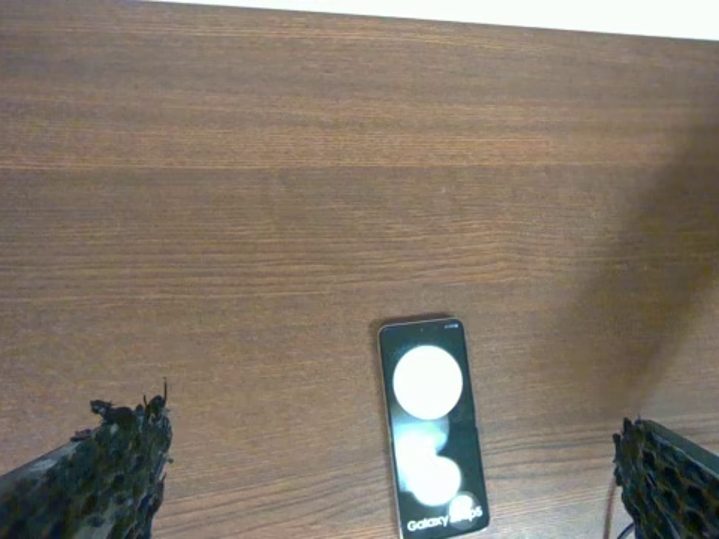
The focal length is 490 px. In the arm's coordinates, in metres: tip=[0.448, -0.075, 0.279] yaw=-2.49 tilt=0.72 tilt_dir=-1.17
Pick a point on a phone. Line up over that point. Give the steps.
Phone: at (429, 399)
Where the gripper would land: (318, 399)
Gap right in the image: about 0.086 m
Gap up in the image: about 0.001 m
Image right, in the arm's axes = (cos(yaw), sin(yaw)) = (cos(-2.49), sin(-2.49)) = (-0.795, -0.606)
Image up, in the arm's axes = (-sin(yaw), cos(yaw)) = (0.606, -0.795)
Move = gap right * image right + gap up * image up = 0.086 * (-0.795, -0.606) + 0.001 * (0.606, -0.795) = (-0.068, -0.053) m
Target = tip + move = (0.448, -0.075) + (-0.068, -0.053) = (0.380, -0.128) m
Distance to move = sqrt((-0.068)^2 + (-0.053)^2) = 0.086 m
Lined up to begin with (within 0.02 m)? 0.086 >= 0.02, so no
